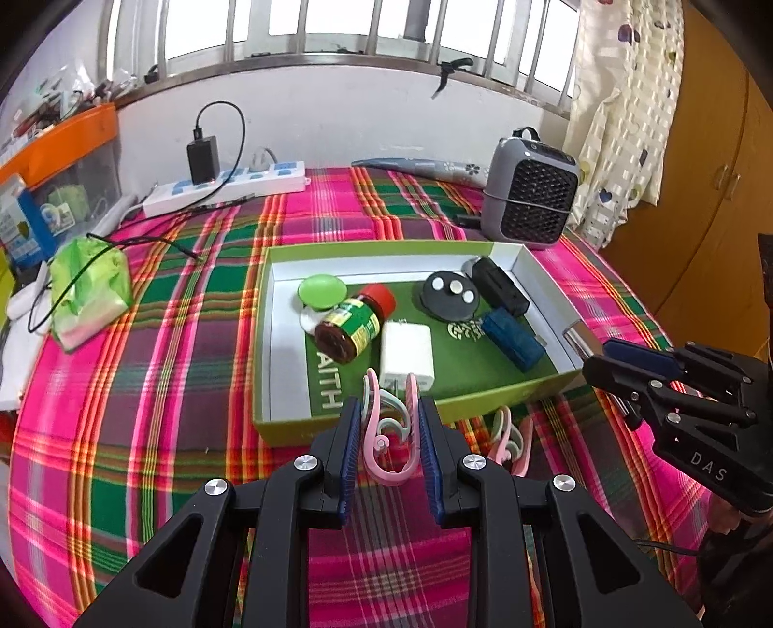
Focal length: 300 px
<question>From the camera's view, to reach the grey fan heater, which way must the white power strip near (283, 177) travel horizontally?
A. left B. right</question>
<answer>B</answer>
<question>In the frame, which way do you look from the green round lid to find the white power strip: down or up?
A. up B. down</question>
<answer>A</answer>
<question>Which is it in the photo: is the green round lid to the left or to the right of the grey fan heater?
A. left B. right</question>
<answer>A</answer>
<question>To get the grey fan heater onto the green round lid, is the required image direction down or up?
A. down B. up</question>
<answer>A</answer>
<question>To end up at the green round lid, does the white power strip have to move farther from the camera or closer to it?
A. farther B. closer</question>
<answer>B</answer>
<question>Does the green round lid measure narrower than 7 centimetres?
A. No B. Yes</question>
<answer>B</answer>
